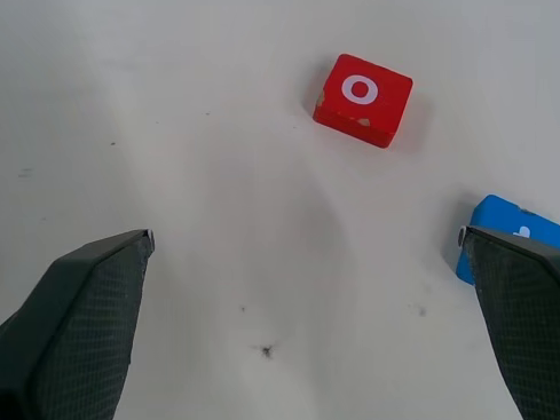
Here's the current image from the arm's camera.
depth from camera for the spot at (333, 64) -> 185 mm or so.
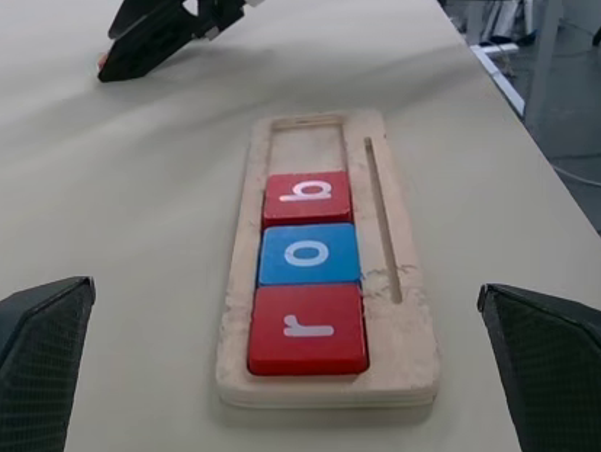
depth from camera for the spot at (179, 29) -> 333 mm or so.
